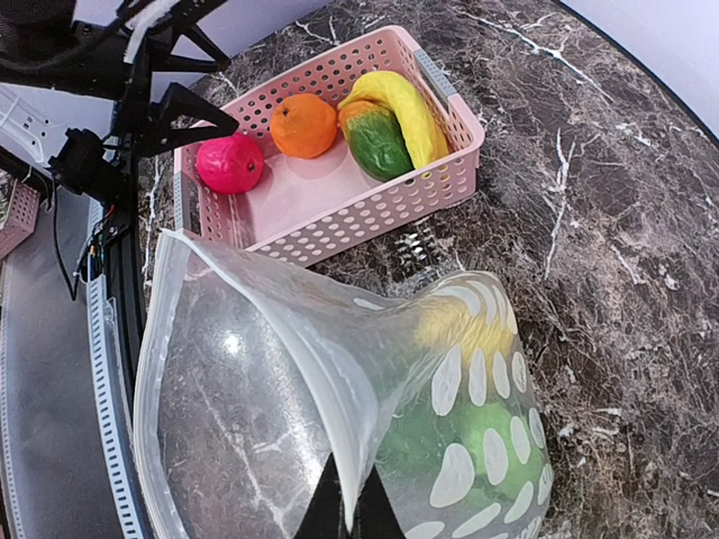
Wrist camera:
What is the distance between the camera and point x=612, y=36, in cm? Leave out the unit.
37.0
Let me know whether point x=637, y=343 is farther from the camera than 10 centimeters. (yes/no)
yes
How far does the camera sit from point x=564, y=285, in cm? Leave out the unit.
29.9
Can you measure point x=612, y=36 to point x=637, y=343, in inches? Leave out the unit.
16.2
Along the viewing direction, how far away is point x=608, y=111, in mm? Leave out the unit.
335
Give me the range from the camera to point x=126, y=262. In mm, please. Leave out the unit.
493
